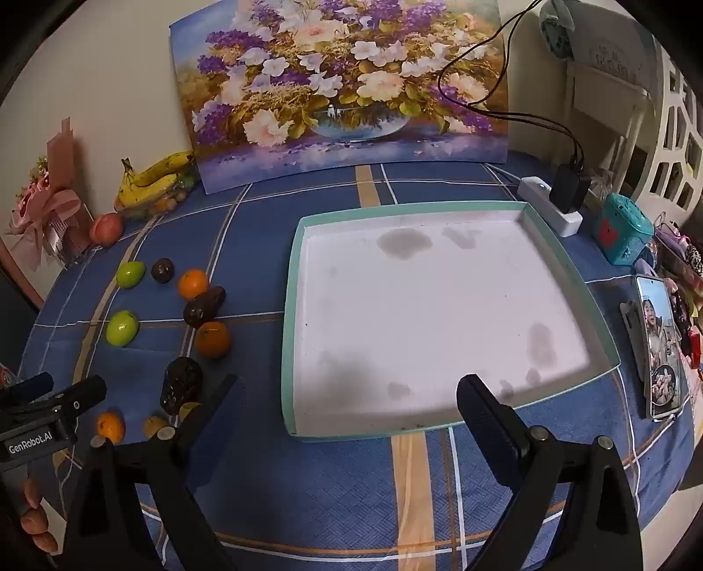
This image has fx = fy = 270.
> How far does the camera sit from the spot at pixel (x=309, y=97) in cm?
Estimated at 34.5 centimeters.
> Next: the spot at pixel (x=171, y=414) or the power strip at (x=546, y=205), which is closer to the camera?
the spot at pixel (x=171, y=414)
> I'd like to know the distance between the power strip at (x=546, y=205) and the flower painting at (x=343, y=88). I need it in cm.
About 36.4 centimeters.
